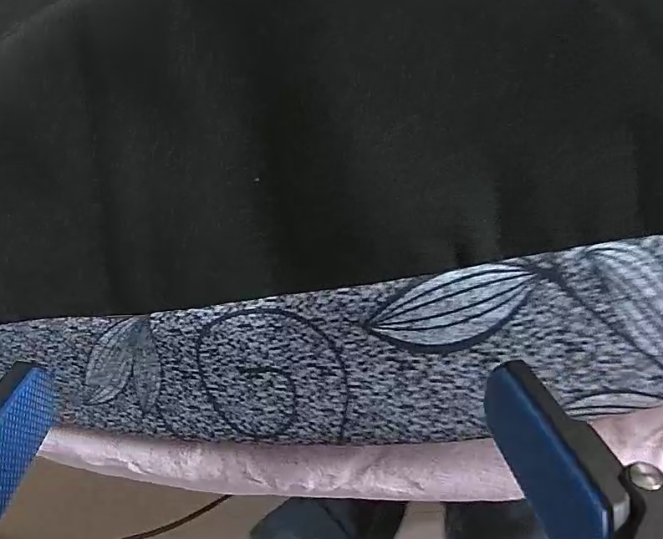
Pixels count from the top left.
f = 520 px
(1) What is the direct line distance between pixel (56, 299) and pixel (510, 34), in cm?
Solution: 20.7
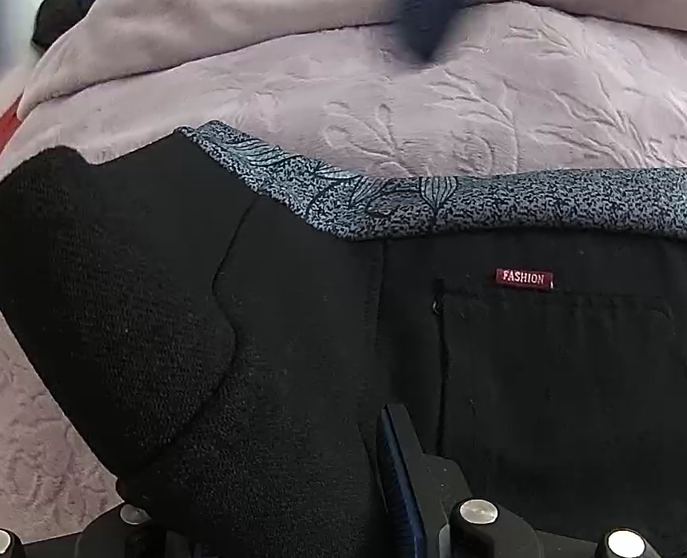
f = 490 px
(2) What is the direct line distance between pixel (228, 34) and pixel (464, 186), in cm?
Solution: 24.1
